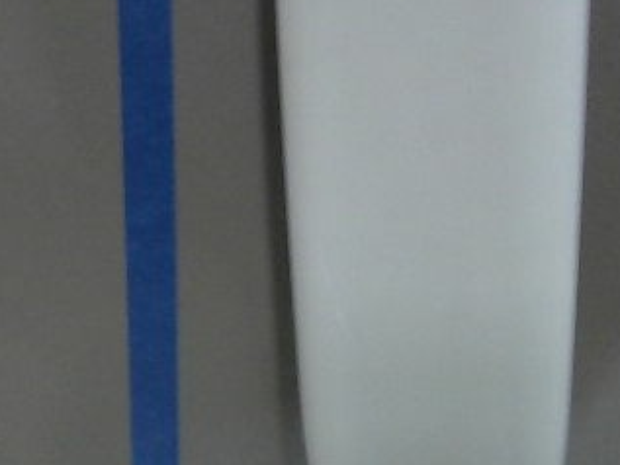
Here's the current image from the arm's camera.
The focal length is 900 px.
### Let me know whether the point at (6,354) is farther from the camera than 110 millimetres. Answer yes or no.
Yes

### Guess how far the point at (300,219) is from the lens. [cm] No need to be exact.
About 14 centimetres

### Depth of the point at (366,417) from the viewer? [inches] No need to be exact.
About 6 inches

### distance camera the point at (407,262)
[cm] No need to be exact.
About 13 centimetres

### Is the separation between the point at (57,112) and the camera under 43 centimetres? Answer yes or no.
Yes

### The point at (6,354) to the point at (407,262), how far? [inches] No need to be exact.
About 4 inches

